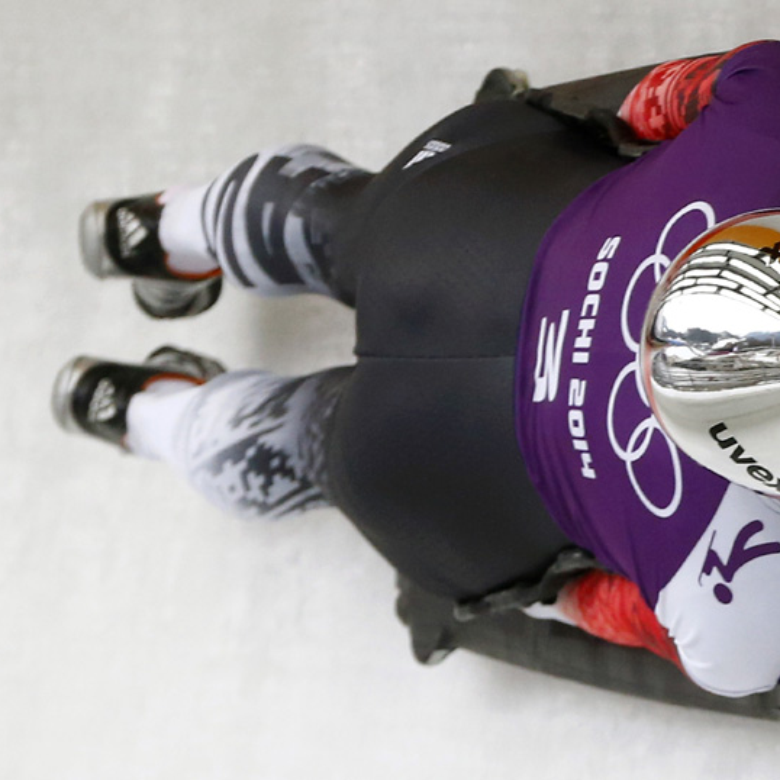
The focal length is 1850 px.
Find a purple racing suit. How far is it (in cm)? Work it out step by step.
Position in the image: (596, 396)
Edges: (689, 674), (747, 48)
Apparent size = √((747 - 689)² + (674 - 48)²) = 629 px
True size ≈ 51.3 cm
Distance from the camera = focal length · true size / apparent size = 1850 · 51.3 / 629 = 150.9 cm
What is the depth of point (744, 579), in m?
1.495
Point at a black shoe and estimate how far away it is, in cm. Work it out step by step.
Position in the image: (115, 389)
Edges: (54, 412), (210, 358)
Apparent size = √((210 - 54)² + (412 - 358)²) = 165 px
True size ≈ 19.6 cm
Distance from the camera = focal length · true size / apparent size = 1850 · 19.6 / 165 = 219.8 cm
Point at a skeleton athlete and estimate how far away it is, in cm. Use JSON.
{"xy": [506, 350], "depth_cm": 164.1}
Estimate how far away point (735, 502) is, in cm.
147.9
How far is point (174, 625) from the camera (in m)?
2.499
